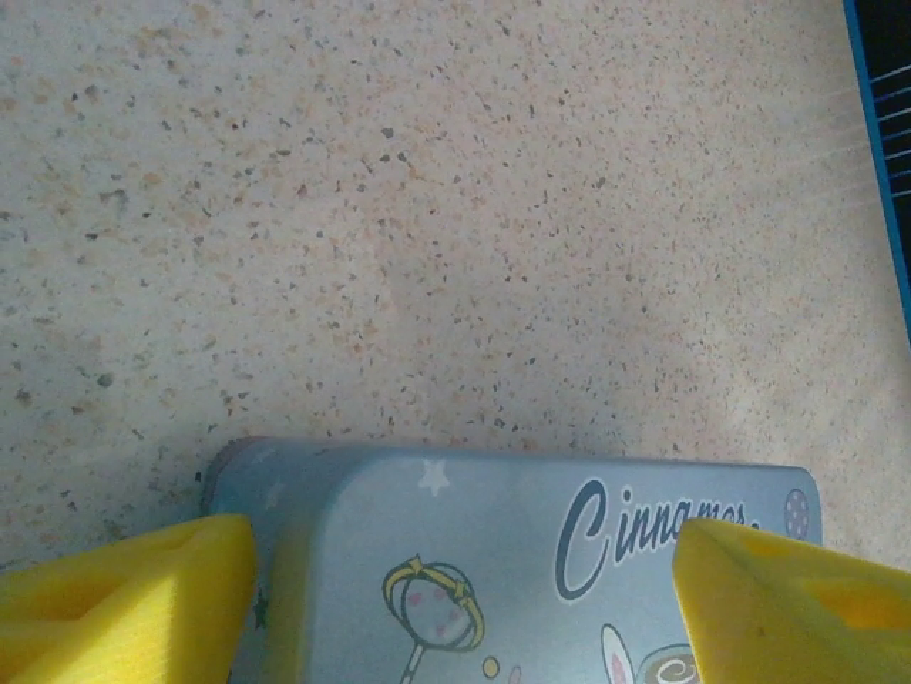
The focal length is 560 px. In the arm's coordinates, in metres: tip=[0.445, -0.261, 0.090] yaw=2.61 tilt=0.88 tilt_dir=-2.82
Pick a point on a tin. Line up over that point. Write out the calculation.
Tin: pixel (541, 515)
Going straight down, the gripper lands at: (462, 545)
Offset right in the image ≈ 0.018 m
Offset up in the image ≈ 0.003 m
Image right, in the arm's axes = (cos(yaw), sin(yaw)) = (cos(2.61), sin(2.61)) = (-0.862, 0.507)
Image up, in the arm's axes = (-sin(yaw), cos(yaw)) = (-0.507, -0.862)
Move = offset right * image right + offset up * image up = 0.018 * (-0.862, 0.507) + 0.003 * (-0.507, -0.862) = (-0.017, 0.007) m
Target = tip + move = (0.445, -0.261) + (-0.017, 0.007) = (0.428, -0.254) m
Distance to move = sqrt((-0.017)^2 + 0.007^2) = 0.018 m
Lined up before the move (within 0.02 m)? 0.018 < 0.02, so yes
